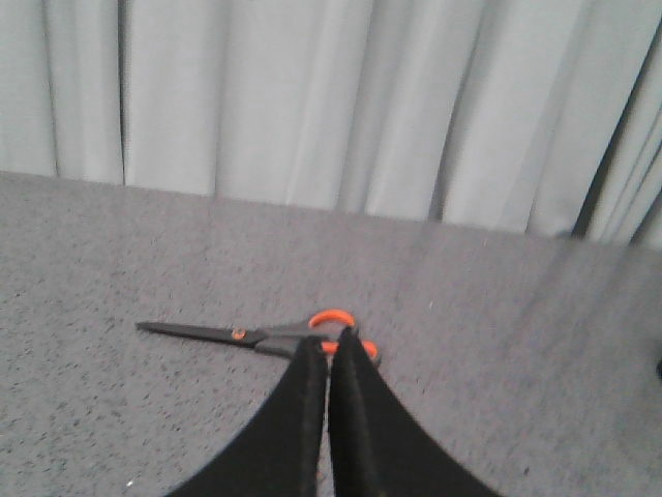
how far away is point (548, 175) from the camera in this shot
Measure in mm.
about 734 mm
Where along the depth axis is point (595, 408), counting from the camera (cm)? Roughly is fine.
about 45 cm
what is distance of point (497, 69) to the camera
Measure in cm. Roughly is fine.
about 62 cm
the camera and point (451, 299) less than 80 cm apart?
yes
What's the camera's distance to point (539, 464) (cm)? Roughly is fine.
about 38 cm
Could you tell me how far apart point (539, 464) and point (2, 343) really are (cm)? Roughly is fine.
about 40 cm
